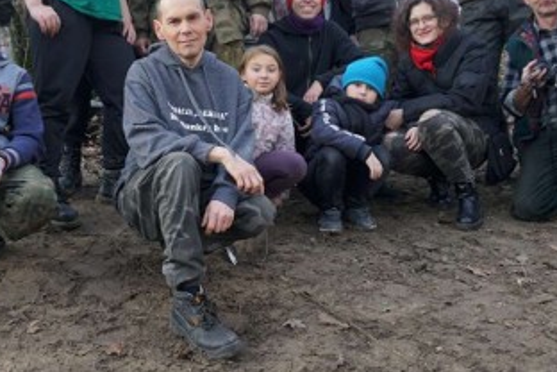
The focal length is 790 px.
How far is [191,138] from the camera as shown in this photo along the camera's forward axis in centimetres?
327

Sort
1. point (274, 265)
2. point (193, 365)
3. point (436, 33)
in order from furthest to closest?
point (436, 33)
point (274, 265)
point (193, 365)

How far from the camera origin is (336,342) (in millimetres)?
3333

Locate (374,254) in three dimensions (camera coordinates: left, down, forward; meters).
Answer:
(-0.49, 0.35, 4.29)

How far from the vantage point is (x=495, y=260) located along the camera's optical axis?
430cm

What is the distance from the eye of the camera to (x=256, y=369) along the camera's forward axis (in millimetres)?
3099

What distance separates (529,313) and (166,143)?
1.79 m

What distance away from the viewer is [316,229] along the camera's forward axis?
15.0ft

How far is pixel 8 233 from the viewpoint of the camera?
3.39 metres

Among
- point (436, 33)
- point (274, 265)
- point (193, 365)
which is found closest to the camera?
point (193, 365)

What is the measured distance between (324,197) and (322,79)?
753mm

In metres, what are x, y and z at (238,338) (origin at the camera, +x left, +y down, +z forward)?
(0.16, 0.60, 3.20)

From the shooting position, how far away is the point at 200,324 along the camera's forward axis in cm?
317

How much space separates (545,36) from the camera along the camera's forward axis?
4.83 meters

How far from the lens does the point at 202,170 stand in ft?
10.9

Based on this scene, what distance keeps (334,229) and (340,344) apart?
1.25 metres

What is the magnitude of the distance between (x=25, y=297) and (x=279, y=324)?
1137mm

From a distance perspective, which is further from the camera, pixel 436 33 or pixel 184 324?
pixel 436 33

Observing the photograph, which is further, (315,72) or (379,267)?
(315,72)

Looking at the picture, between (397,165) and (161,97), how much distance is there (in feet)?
5.79

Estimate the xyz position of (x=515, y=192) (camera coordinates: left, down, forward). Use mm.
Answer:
(-1418, 26, 5005)

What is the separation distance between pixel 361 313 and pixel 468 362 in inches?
20.7
